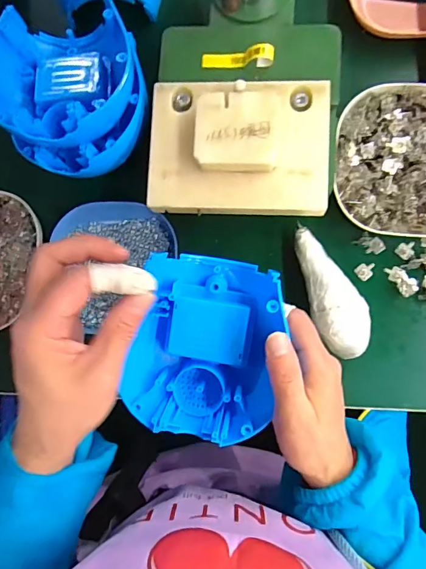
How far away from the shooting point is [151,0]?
0.44 meters

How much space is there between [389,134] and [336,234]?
102 millimetres

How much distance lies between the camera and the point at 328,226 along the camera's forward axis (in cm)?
41.3

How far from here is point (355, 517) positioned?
292mm

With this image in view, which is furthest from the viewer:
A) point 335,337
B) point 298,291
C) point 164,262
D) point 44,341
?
point 298,291

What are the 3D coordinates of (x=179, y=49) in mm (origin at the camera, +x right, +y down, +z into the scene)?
(-30, -214, 391)

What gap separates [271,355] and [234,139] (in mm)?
169

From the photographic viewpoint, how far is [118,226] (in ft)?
1.44

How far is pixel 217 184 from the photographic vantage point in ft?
1.17

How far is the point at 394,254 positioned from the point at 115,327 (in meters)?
0.28

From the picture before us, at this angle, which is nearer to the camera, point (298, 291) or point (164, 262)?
point (164, 262)

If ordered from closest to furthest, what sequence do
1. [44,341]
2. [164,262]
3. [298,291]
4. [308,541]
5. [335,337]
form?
[44,341] → [308,541] → [164,262] → [335,337] → [298,291]

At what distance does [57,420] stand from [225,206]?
0.673 ft

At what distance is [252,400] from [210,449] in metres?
0.18

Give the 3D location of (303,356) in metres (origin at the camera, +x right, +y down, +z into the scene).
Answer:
(0.067, 0.053, 0.316)

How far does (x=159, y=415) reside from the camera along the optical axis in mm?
326

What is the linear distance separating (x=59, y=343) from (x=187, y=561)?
147 millimetres

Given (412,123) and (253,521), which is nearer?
(253,521)

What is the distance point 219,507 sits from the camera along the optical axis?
1.039 feet

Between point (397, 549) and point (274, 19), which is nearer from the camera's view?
point (397, 549)

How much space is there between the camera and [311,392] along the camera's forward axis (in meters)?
0.30

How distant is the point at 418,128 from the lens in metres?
0.39

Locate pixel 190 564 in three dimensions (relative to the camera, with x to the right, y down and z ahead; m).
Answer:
(-0.013, 0.162, 0.248)
